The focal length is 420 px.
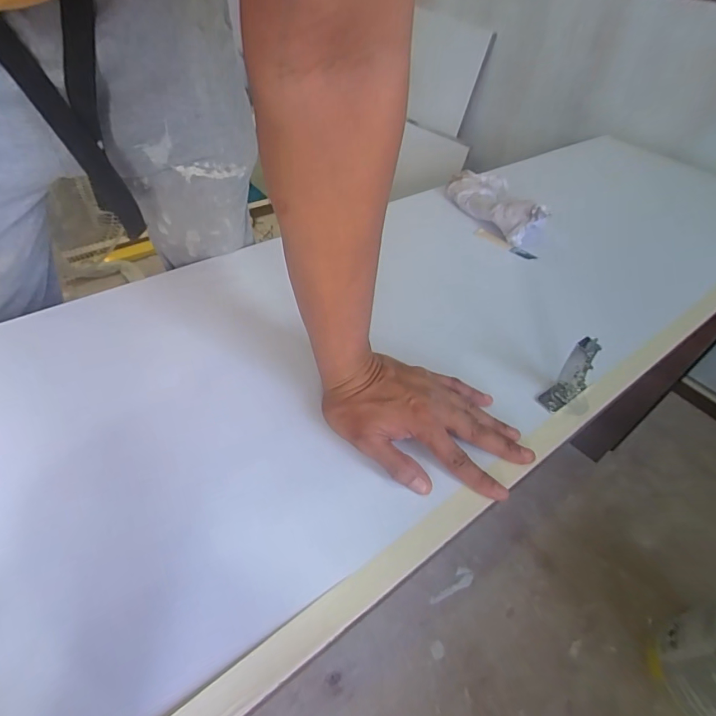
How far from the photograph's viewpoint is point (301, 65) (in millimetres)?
212

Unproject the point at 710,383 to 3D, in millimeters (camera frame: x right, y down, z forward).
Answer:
(964, 70, 1156)

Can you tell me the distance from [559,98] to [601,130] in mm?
137

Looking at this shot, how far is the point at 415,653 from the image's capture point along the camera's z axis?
26.50 inches

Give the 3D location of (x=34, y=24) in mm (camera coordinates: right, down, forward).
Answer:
(-278, -287, 363)

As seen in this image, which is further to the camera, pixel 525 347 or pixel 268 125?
pixel 525 347

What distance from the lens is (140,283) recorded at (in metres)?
0.517

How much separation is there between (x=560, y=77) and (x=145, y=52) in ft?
3.421

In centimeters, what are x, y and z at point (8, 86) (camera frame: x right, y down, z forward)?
(-29.8, -23.1, 36.0)

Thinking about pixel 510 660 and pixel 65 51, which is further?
pixel 510 660

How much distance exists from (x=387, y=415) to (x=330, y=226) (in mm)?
162

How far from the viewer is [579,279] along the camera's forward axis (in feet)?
3.309

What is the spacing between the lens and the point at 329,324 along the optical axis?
1.079 feet

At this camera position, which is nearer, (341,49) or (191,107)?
(341,49)

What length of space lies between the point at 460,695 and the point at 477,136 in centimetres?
129.9

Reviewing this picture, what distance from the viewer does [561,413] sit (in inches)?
16.36

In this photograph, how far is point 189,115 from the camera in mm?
435

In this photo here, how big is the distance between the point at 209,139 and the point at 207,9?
11.5cm

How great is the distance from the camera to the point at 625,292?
2.646 ft

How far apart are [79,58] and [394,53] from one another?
328 mm

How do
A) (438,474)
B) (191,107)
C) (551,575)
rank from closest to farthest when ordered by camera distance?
(438,474), (191,107), (551,575)

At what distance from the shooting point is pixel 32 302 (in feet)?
1.816

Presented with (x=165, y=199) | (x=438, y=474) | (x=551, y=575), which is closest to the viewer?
(x=438, y=474)
